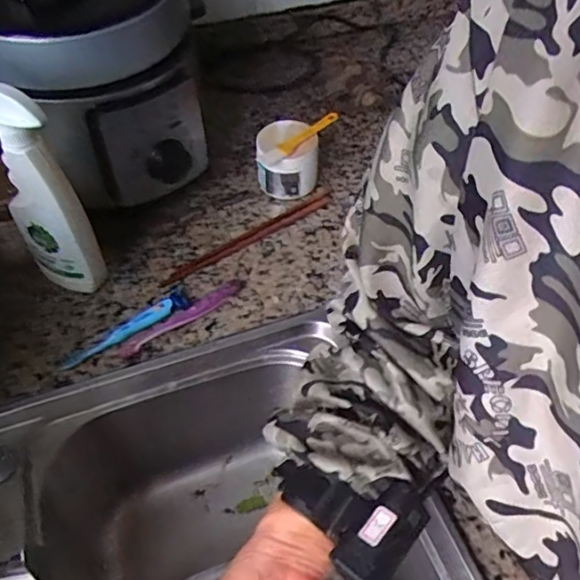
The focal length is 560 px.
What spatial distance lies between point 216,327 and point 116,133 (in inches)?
9.05

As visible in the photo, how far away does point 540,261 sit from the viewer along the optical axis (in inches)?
9.02

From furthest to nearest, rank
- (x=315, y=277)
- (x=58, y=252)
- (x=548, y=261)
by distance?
(x=315, y=277) → (x=58, y=252) → (x=548, y=261)

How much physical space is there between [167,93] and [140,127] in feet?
0.152

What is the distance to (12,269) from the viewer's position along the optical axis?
624mm

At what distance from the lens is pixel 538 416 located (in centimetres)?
25.2

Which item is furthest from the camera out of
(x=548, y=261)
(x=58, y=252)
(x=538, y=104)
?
(x=58, y=252)

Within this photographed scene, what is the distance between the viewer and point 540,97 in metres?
0.200

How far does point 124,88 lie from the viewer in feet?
1.841

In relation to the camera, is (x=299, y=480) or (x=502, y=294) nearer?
(x=502, y=294)

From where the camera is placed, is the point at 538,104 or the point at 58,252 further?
the point at 58,252

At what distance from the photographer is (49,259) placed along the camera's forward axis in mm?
594

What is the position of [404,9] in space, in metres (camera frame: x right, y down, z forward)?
(0.212, -0.520, 1.028)

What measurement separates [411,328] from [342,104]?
0.552m

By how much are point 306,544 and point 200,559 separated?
1.110ft

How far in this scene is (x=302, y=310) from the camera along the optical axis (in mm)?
615

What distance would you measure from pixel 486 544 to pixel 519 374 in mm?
279

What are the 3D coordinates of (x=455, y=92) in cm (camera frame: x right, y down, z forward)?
(7.6, -9.1, 25.5)

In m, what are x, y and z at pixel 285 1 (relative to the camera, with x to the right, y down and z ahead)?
(-0.007, -0.497, 0.956)

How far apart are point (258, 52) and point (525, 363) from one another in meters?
0.836

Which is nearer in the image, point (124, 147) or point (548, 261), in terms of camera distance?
point (548, 261)

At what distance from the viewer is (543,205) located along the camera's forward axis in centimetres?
21.9

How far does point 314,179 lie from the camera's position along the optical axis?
725mm
